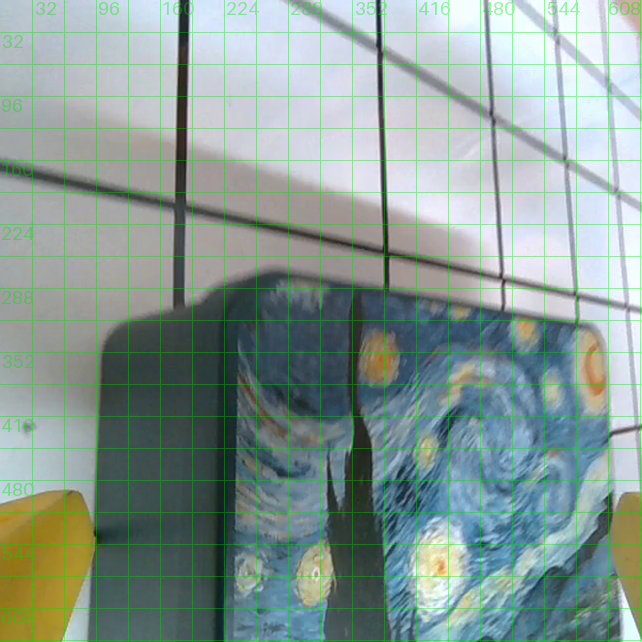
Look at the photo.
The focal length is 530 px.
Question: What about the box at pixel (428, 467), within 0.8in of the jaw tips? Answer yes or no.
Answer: No

